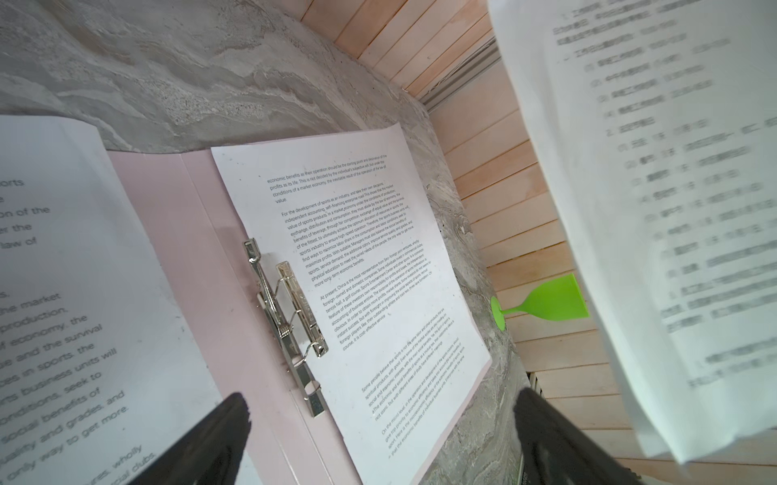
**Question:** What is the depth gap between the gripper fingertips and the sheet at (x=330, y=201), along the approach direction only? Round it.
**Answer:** 22 centimeters

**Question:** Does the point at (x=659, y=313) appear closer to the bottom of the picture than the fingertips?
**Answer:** no

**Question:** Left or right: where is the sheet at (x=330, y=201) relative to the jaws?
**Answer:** left

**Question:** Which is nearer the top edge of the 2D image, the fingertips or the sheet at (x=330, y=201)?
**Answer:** the sheet at (x=330, y=201)

